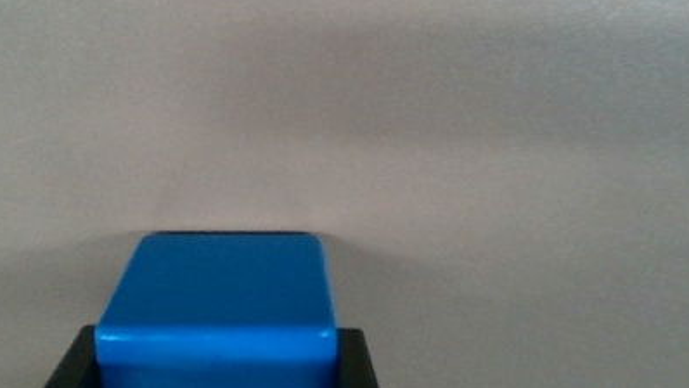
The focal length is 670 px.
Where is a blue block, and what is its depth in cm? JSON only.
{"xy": [215, 340], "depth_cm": 13.3}
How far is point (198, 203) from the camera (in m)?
0.180
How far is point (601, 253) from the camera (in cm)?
18.4
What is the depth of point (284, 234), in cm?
18.2
